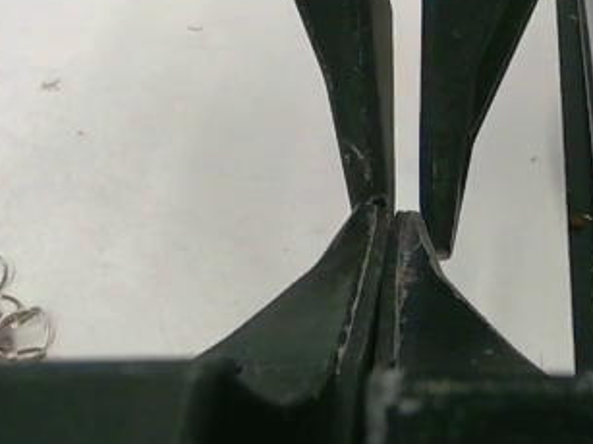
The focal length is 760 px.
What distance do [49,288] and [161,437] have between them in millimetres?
370

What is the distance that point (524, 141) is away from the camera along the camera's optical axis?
444 mm

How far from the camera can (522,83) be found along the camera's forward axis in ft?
1.574

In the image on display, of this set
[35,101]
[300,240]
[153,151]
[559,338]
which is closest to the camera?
[559,338]

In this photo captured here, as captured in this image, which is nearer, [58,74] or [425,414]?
[425,414]

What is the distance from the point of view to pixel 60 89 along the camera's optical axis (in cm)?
48.5

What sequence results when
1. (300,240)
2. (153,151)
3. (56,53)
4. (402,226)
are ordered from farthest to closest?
(56,53)
(153,151)
(300,240)
(402,226)

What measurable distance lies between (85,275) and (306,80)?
183 mm

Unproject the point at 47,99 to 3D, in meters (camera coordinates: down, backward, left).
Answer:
(-0.075, -0.479, 0.149)

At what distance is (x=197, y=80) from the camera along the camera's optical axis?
1.604ft

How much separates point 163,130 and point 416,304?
1.244 ft

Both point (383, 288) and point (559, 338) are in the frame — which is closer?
point (383, 288)

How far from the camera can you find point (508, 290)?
375mm

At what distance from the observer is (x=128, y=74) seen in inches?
19.42

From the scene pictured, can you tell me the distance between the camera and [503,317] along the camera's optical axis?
0.365 meters

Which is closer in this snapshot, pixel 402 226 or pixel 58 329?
pixel 402 226

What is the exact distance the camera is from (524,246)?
1.289ft

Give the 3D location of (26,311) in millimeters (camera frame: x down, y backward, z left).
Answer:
(39, -374, 121)

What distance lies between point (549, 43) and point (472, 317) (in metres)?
0.467

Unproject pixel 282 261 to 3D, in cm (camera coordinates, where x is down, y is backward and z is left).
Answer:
(1.9, -39.2, 0.6)

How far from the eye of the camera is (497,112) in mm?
461

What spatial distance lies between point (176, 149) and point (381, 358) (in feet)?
1.245

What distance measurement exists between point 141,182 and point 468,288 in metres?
0.186
